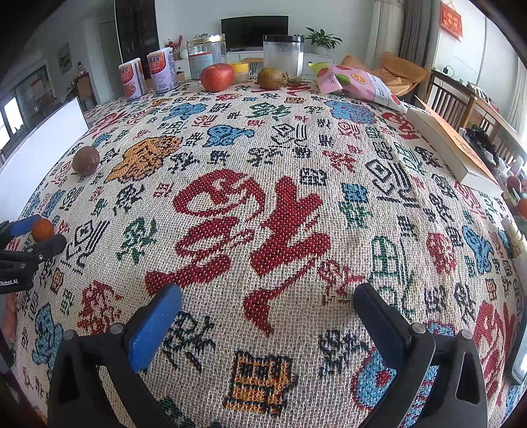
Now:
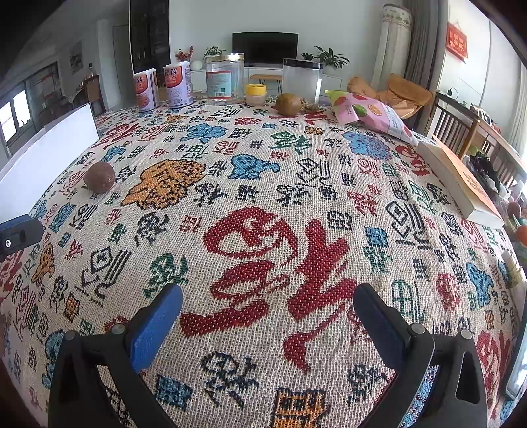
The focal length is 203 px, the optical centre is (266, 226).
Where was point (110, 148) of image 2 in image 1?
[98, 136]
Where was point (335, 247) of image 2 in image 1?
[307, 201]
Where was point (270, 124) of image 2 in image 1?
[251, 97]
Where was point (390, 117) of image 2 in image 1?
[376, 86]
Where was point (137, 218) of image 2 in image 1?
[117, 191]
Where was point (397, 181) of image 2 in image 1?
[381, 142]
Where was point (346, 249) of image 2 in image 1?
[319, 203]
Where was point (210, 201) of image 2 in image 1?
[183, 168]
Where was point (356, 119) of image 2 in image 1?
[340, 87]
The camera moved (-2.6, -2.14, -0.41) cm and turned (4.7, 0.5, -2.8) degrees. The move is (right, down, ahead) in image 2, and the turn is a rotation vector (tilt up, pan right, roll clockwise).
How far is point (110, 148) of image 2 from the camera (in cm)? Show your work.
In image 1: (98, 136)
Lens distortion: too large to triangulate
Depth by eye ≈ 27.8 cm
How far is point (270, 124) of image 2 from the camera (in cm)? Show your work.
In image 1: (251, 97)
Lens distortion: too large to triangulate
Depth by eye ≈ 31.5 cm
